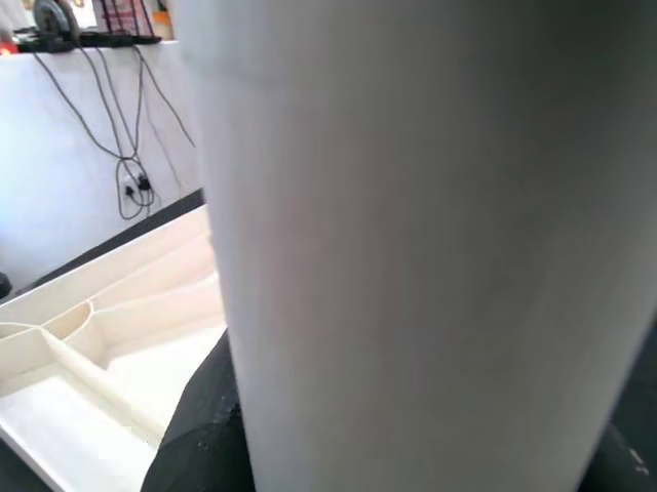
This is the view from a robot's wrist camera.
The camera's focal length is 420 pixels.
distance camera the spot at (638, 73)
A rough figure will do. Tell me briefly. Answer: 4 centimeters or so.
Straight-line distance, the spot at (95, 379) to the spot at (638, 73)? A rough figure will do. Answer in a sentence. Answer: The distance is about 28 centimeters.
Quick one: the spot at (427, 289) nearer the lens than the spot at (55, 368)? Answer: yes
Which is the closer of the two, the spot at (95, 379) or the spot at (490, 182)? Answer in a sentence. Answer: That's the spot at (490, 182).
